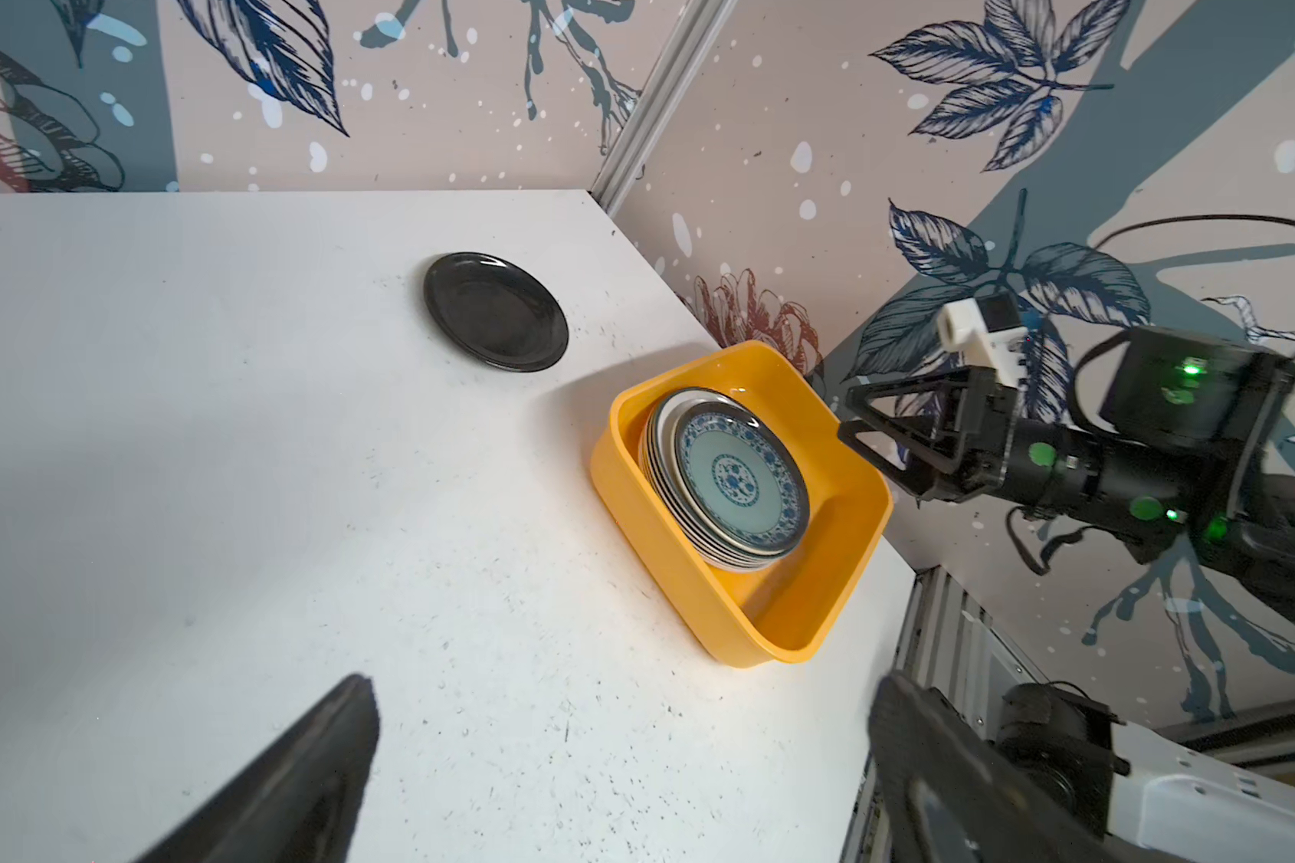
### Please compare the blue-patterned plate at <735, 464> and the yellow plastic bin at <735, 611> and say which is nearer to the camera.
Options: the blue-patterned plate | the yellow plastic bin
the yellow plastic bin

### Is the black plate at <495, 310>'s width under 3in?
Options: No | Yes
No

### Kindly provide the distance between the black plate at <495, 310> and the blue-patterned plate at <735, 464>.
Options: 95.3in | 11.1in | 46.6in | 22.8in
11.1in

